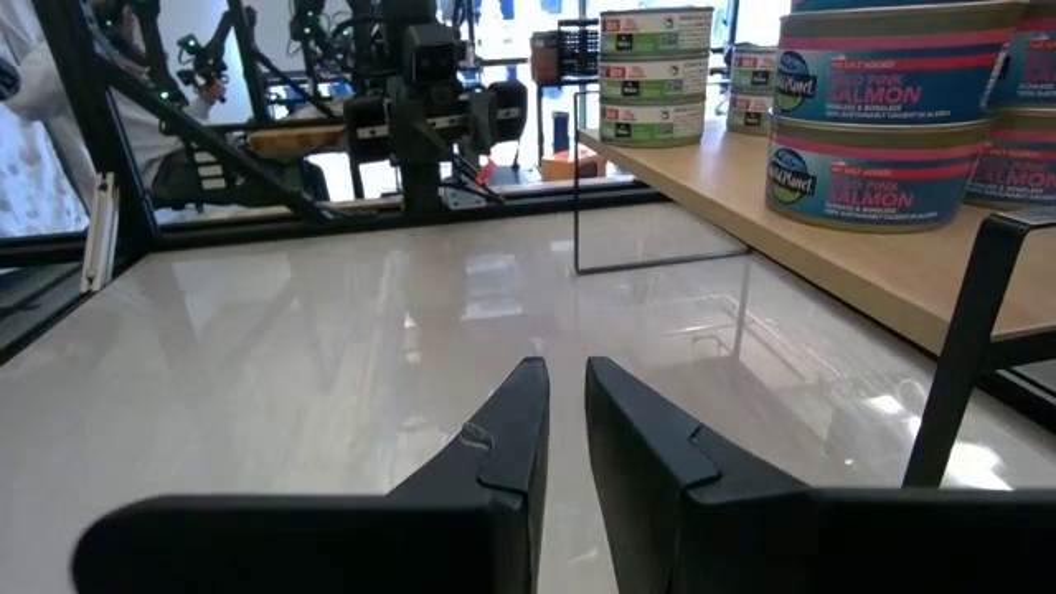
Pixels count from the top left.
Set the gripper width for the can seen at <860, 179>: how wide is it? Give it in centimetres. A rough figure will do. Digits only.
4
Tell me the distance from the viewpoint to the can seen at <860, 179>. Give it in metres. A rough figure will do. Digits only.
0.22
